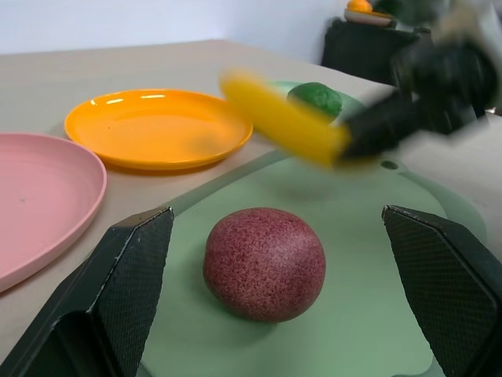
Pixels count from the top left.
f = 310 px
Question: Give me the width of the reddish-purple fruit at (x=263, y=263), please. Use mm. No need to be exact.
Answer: 62

